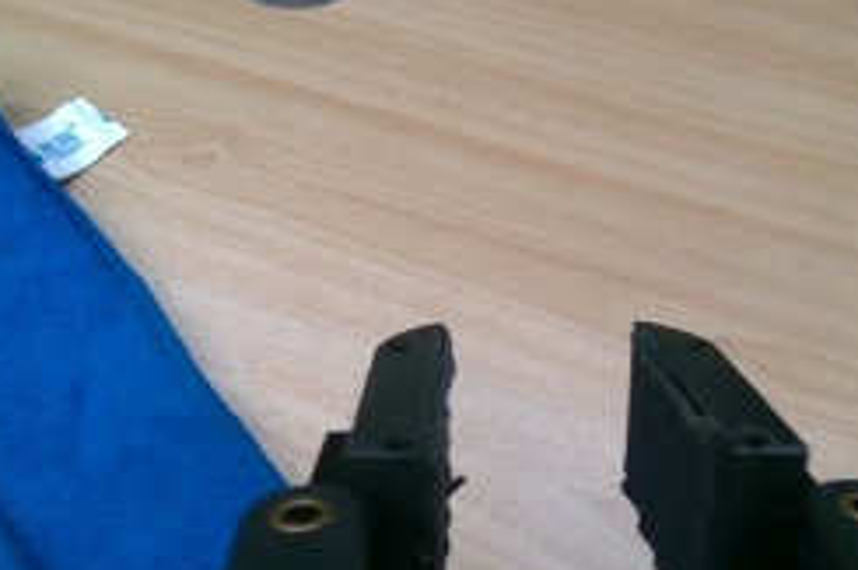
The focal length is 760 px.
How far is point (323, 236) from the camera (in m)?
0.213
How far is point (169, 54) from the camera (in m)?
0.246
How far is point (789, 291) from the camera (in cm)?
21.6
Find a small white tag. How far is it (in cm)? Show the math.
Location: (71, 141)
Endpoints: (35, 160), (105, 113)
Size in pixels = √((105 - 35)² + (160 - 113)²) = 84 px
Physical size ≈ 2.5 cm
Distance from the camera = focal length · physical size / size in pixels = 760 · 2.5 / 84 = 22.6 cm
